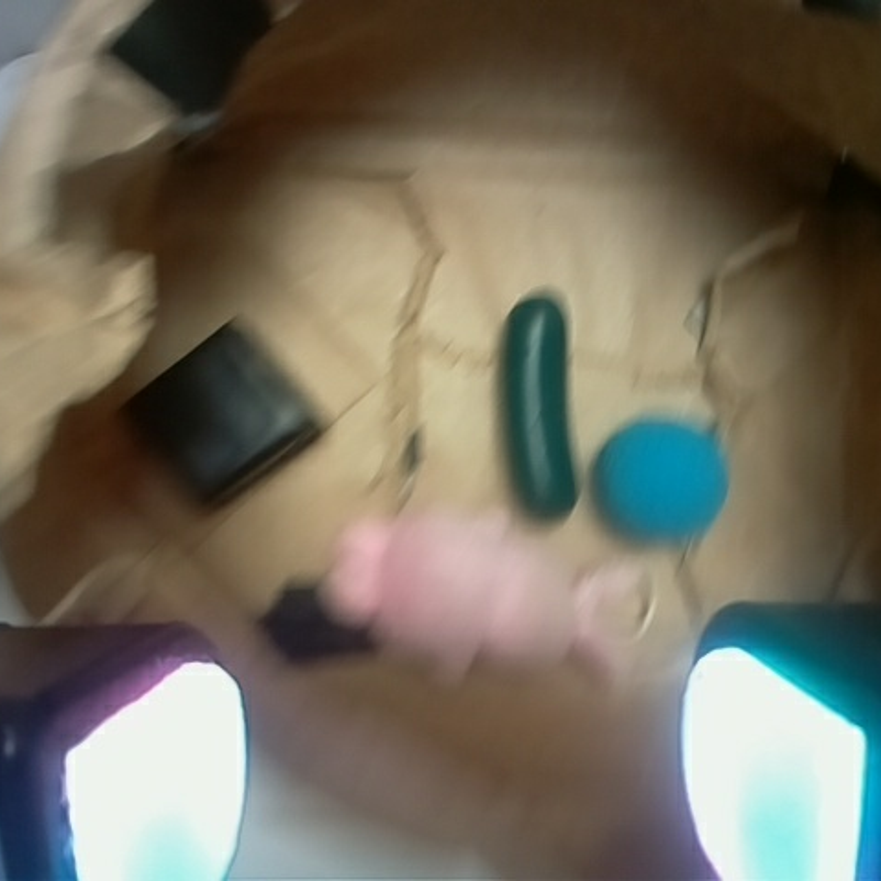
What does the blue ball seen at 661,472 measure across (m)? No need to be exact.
0.04 m

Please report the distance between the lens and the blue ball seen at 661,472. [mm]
189 mm

